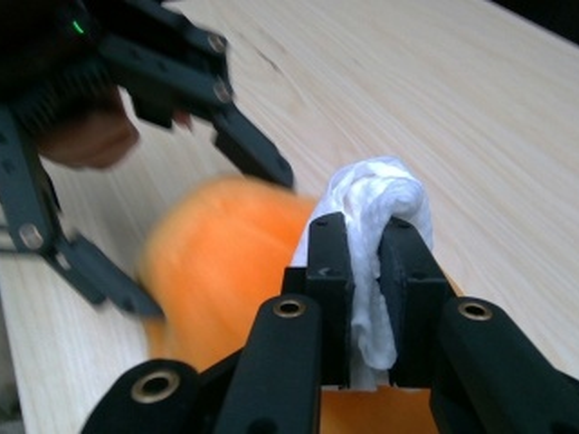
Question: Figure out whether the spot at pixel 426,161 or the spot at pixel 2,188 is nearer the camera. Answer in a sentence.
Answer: The spot at pixel 2,188 is nearer.

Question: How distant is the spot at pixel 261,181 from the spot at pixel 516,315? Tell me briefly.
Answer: Roughly 18.0 centimetres in a straight line.

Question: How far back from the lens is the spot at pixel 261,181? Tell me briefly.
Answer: 15.8 centimetres.

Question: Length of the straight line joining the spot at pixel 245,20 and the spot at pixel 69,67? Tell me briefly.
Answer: roughly 36.9 centimetres

